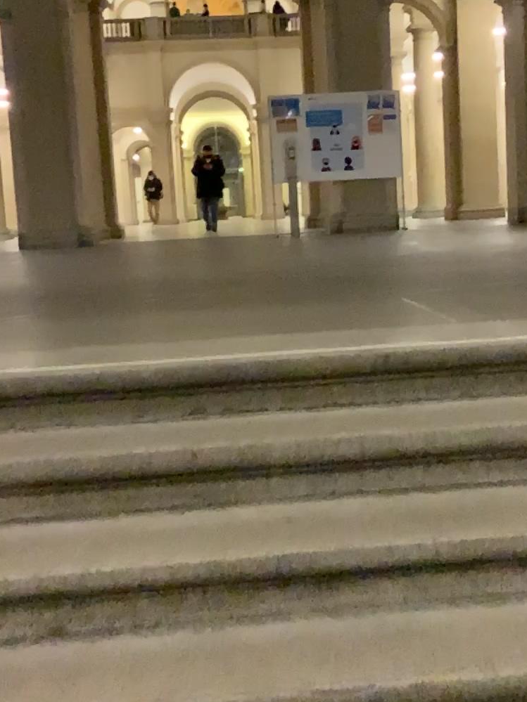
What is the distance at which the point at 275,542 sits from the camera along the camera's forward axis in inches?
89.9

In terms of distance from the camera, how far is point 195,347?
9.80ft

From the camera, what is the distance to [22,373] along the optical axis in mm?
2841

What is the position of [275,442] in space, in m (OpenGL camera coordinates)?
(0.03, -0.21, -2.60)

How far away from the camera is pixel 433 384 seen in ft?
9.17

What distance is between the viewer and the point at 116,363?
2.87 meters

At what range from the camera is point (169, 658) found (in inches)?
80.7

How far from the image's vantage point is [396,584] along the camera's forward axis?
7.33 ft

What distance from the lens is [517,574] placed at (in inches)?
88.4

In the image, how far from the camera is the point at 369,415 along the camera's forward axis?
2.67m
